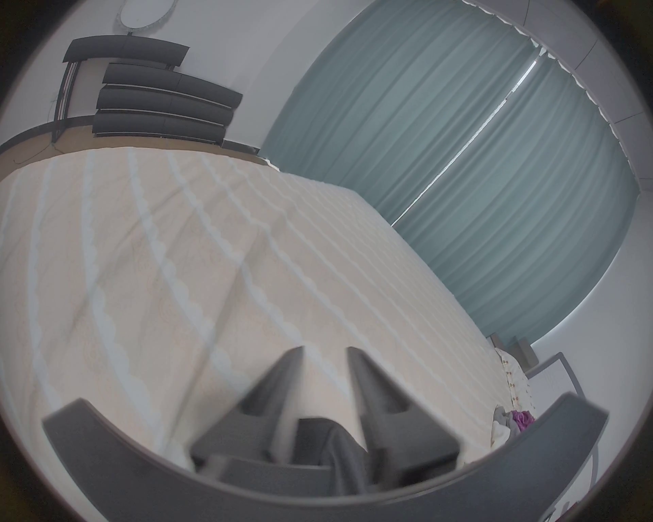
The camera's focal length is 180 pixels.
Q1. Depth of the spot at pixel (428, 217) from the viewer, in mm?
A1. Estimated at 1149 millimeters.

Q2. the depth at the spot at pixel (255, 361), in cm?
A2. It's about 13.7 centimeters away.

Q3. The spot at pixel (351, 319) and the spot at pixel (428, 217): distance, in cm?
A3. Estimated: 120.8 centimeters.

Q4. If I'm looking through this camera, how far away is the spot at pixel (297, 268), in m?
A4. 0.256 meters, roughly.

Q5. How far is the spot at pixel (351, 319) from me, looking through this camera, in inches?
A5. Close to 10.0 inches.

